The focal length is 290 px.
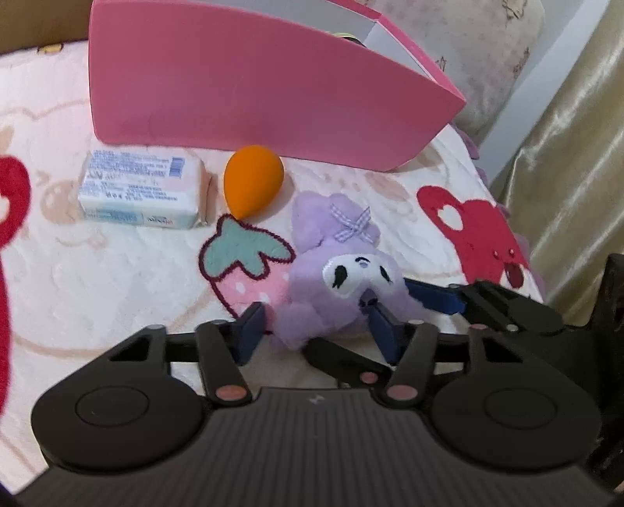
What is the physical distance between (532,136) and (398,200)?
0.51m

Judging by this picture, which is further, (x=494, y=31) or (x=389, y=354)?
(x=494, y=31)

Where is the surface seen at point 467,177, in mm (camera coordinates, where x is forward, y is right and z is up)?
(349, 204, 86)

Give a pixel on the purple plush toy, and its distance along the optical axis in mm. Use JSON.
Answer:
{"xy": [343, 280], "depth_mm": 154}

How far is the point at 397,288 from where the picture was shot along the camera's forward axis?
168mm

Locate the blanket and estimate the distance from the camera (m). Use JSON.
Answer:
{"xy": [117, 273], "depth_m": 0.133}

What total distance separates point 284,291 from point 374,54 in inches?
6.27

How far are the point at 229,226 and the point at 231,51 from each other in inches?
4.23

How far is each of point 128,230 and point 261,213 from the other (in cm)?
8.9

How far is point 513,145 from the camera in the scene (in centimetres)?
68.9

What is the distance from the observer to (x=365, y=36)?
0.32 meters

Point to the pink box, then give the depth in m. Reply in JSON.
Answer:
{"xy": [254, 97], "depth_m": 0.168}

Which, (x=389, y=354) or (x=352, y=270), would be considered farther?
(x=352, y=270)

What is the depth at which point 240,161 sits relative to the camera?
0.17m

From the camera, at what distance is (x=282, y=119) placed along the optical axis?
193 mm

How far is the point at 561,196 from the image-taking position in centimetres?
50.6

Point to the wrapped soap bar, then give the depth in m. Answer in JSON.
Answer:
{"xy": [144, 191], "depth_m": 0.145}

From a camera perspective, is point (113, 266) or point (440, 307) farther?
point (440, 307)

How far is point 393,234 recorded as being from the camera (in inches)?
9.38

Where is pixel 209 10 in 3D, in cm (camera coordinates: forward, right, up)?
(10.6, -5.4, 11.7)

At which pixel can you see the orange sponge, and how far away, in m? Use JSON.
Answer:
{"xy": [252, 181], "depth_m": 0.170}

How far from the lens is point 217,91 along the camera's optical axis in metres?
0.16
